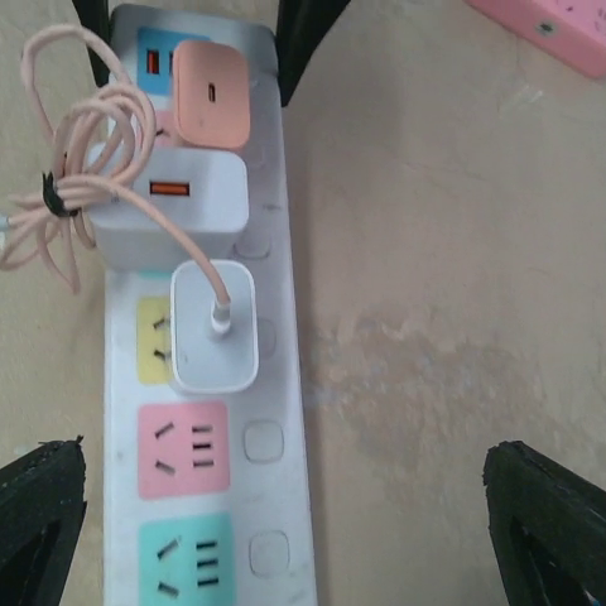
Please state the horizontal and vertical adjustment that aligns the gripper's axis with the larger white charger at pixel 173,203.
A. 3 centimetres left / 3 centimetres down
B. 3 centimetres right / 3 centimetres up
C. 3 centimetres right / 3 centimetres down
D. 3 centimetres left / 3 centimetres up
D
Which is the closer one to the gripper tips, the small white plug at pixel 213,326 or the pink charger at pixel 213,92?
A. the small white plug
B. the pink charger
A
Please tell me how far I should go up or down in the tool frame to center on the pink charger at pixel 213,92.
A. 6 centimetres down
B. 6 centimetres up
B
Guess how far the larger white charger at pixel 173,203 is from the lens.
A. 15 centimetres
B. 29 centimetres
A
